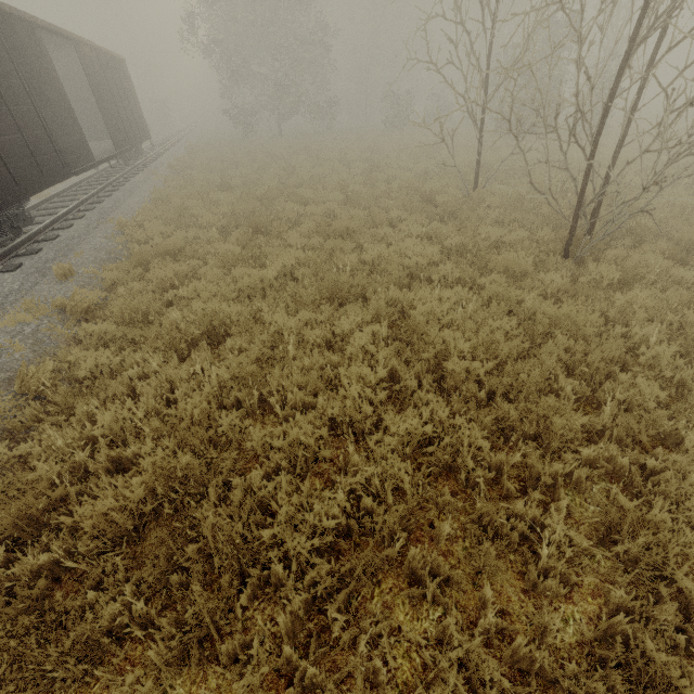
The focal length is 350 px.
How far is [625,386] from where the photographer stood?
4.05m

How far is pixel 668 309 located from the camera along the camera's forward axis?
5.13 meters

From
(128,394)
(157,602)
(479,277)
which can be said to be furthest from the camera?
(479,277)

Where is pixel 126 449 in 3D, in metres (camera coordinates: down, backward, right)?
(1.11, -3.74, -2.38)

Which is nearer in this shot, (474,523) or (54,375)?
(474,523)

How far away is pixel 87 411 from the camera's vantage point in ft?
14.7

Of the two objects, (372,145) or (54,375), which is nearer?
(54,375)

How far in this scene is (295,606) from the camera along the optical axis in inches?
96.6

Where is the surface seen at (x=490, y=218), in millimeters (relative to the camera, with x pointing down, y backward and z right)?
(-3336, -9008, 3730)

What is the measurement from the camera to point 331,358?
4758 mm

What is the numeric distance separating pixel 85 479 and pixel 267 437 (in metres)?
2.11

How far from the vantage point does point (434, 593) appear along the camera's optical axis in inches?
104

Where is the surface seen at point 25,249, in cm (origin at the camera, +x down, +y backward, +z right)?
(-230, -822, -762)

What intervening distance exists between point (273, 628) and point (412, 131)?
31.8 meters

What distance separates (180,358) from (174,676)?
4006 mm

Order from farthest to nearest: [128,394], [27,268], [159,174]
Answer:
[159,174] > [27,268] > [128,394]

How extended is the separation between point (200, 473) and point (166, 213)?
9936mm

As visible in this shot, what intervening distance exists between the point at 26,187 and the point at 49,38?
11.0m

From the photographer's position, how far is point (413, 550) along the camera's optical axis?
2.69 m

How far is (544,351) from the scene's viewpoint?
451cm

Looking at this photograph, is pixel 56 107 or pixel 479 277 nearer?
pixel 479 277

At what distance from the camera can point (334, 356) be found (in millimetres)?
4863
